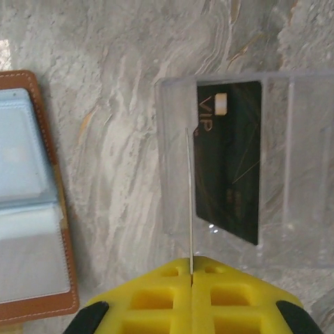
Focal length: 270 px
> How far is the black credit card seen at <232, 164> laterally from where the fingertips are, in centimetres? Return JSON. Count left as positive.
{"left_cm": -2.3}
> Estimate how far from the lens the black credit card seen at <232, 164> is. Measure in centimetres. Return JSON.
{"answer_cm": 14.5}
> Quick one: in the hand's frame, is the black credit card seen at <232, 164> up or down from the tool line, and how far, in centimetres? Return JSON. Count up as positive.
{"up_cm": 1.2}
